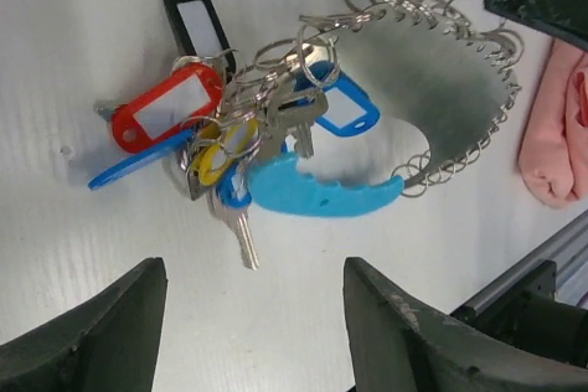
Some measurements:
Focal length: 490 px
**Question:** A crop window starts centred on the image; to move it farther from the red tag at (155, 113), should it slide right or left?
A. left B. right
**Answer:** B

**Question:** After a quarter turn clockwise of the image, which of the red tag at (155, 113) or the black tag at (196, 20) lies closer to the right edge?
A. the red tag B. the black tag
**Answer:** B

**Question:** Which of the black tag at (196, 20) or the red tag at (155, 113) would a wiper moving upward from the image's bottom border reach sooner?
A. the red tag B. the black tag
**Answer:** A

